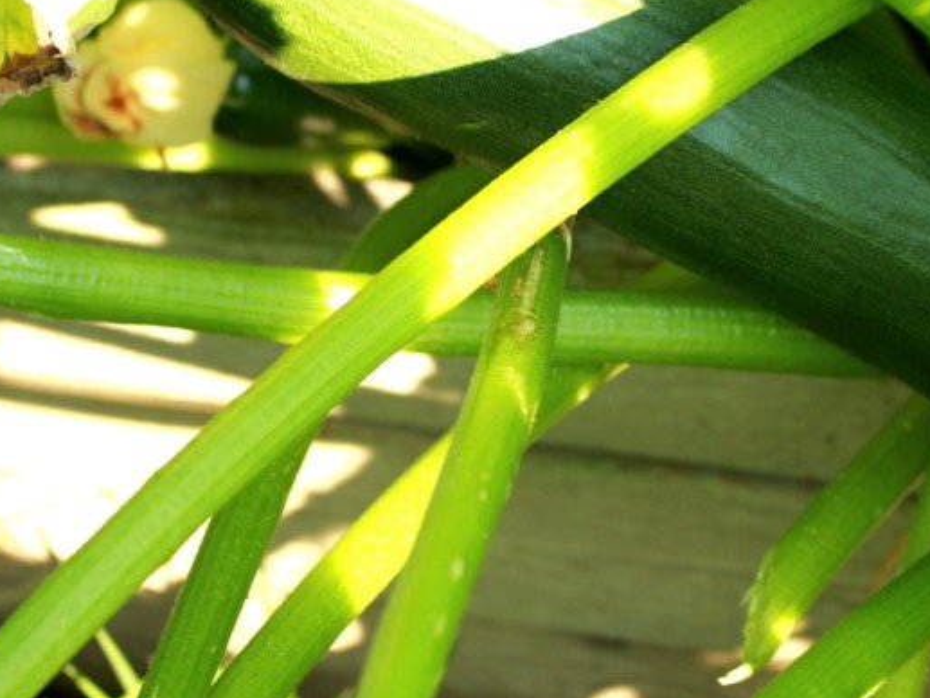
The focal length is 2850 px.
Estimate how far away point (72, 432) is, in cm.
99.0
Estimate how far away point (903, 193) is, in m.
0.713
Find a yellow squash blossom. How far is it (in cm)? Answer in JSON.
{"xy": [148, 76], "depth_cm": 85.3}
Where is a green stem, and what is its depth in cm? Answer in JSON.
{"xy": [303, 409], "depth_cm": 59.8}
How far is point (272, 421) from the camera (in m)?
0.596
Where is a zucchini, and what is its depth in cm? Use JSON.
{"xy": [774, 177], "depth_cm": 70.5}
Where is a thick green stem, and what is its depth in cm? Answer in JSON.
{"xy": [909, 680], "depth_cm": 74.6}
